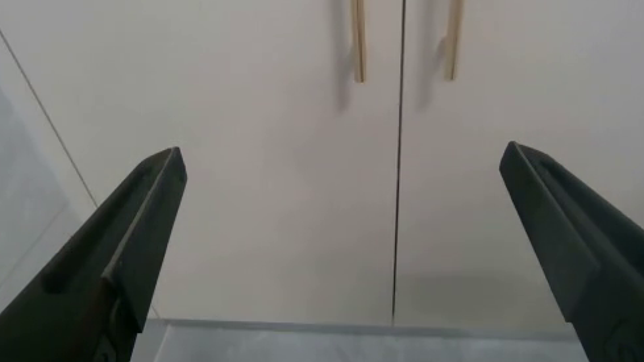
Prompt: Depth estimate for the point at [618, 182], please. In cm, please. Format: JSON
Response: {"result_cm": 49.8}

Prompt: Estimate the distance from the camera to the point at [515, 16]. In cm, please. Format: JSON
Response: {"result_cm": 38.0}

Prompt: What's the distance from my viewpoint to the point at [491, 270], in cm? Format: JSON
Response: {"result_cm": 62.1}

